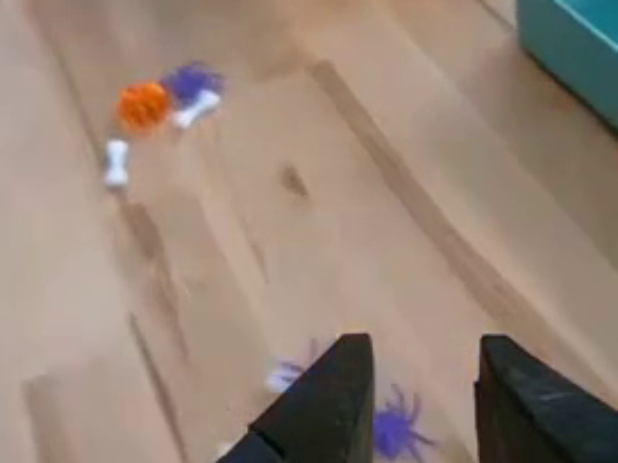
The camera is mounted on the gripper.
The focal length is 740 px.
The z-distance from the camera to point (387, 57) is 37 centimetres.
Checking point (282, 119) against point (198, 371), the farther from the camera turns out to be point (282, 119).
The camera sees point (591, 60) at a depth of 29 centimetres.
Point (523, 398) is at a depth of 8 centimetres.
